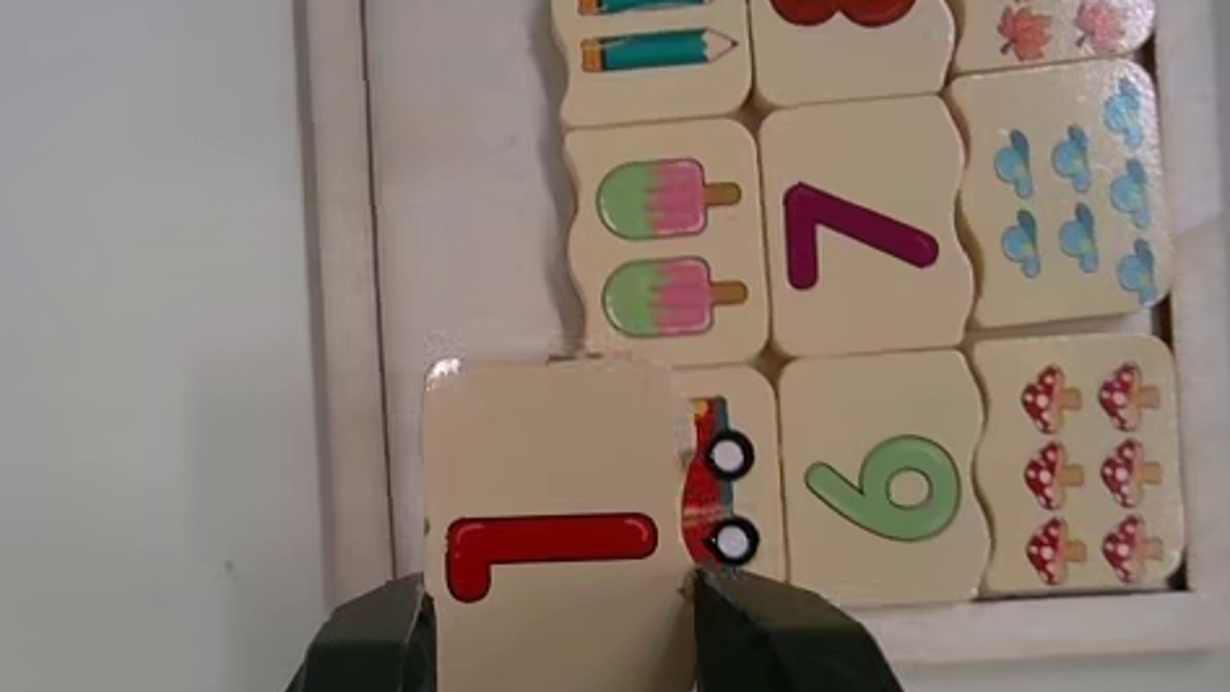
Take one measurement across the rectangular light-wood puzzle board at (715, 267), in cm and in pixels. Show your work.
True size ≈ 13.0 cm
Edge pixels: (323, 267), (1223, 267)
Size in the image = 1223 - 323 = 900 px
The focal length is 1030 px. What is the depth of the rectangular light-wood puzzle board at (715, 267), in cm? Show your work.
Depth = focal length × true size / size in the image = 1030 × 13.0 / 900 = 14.9 cm
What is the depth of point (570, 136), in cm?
14.8
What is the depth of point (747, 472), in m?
0.15
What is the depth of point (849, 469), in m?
0.14
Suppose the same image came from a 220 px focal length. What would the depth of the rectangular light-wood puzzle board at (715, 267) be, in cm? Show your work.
Depth = focal length × true size / size in the image = 220 × 13.0 / 900 = 3.2 cm
